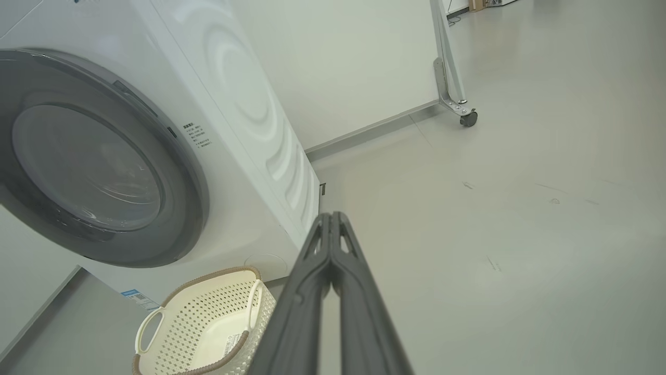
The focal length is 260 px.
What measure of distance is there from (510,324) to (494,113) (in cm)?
76.1

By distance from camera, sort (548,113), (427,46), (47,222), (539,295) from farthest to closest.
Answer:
(427,46) > (548,113) > (47,222) > (539,295)

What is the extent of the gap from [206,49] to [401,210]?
595 mm

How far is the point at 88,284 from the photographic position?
1108 millimetres

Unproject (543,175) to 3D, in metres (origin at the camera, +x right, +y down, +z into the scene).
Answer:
(0.521, -0.028, 0.617)

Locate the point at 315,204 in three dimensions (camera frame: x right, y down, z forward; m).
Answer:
(-0.055, 0.057, 0.830)

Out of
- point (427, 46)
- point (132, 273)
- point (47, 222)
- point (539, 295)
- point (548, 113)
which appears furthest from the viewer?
point (427, 46)

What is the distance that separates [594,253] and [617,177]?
0.227 m

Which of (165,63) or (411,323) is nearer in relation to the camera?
(165,63)

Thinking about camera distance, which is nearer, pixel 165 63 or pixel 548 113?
pixel 165 63

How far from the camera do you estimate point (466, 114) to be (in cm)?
89.2

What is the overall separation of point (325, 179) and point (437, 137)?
44.6 cm

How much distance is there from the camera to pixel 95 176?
0.523 meters

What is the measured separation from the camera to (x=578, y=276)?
42.4cm

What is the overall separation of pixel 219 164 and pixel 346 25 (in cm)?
70.5

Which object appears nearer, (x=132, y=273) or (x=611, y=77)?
(x=132, y=273)

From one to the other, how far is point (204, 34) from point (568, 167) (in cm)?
86.5

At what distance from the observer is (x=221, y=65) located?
1.654 feet

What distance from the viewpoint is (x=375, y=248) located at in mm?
654

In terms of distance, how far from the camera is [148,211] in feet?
1.826

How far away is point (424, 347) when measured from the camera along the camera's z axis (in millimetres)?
439

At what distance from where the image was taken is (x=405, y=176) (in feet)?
2.739

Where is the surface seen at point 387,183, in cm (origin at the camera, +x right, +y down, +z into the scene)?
(18.2, -1.2, 84.4)
